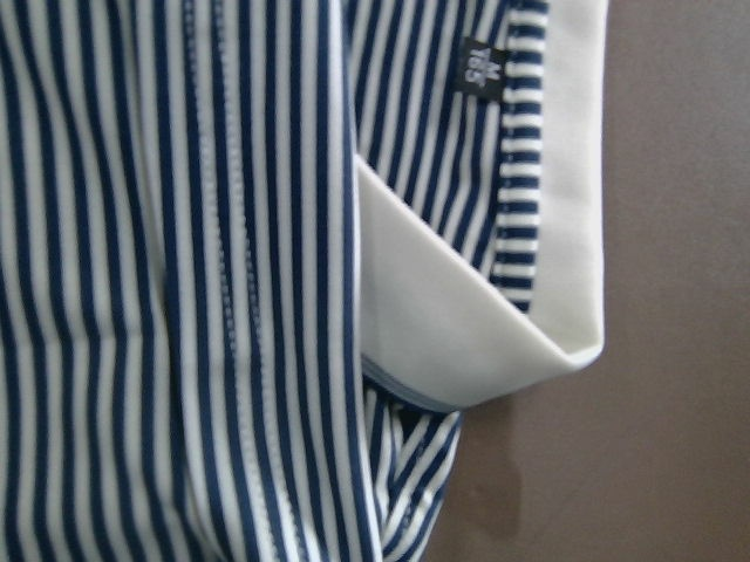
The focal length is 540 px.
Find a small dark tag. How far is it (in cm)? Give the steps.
Location: (485, 59)
Endpoints: (458, 65), (503, 73)
Apparent size = sqrt((503 - 458)^2 + (73 - 65)^2) = 46 px
Physical size ≈ 1.3 cm
Depth = focal length * physical size / apparent size = 540 * 1.3 / 46 = 15.3 cm
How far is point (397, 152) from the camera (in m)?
0.148
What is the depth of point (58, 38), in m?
0.115
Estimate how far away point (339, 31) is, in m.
0.119
